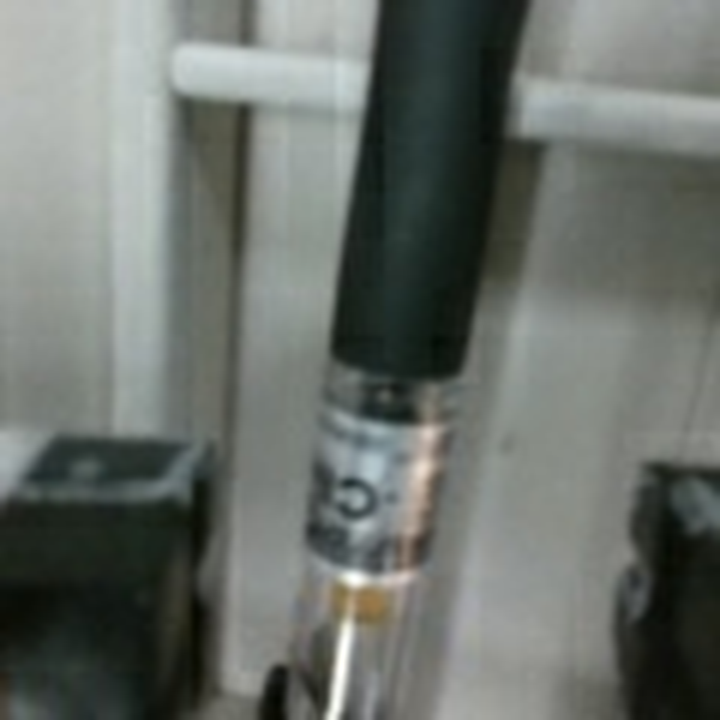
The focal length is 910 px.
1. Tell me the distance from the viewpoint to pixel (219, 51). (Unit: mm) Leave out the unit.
76
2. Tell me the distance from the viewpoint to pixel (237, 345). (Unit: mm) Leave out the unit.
103
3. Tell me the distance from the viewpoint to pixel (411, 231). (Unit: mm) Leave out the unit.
67
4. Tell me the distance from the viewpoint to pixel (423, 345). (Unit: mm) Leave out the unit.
71
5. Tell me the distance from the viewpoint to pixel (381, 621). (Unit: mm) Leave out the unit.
80
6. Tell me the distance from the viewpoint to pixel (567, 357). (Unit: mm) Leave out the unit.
96
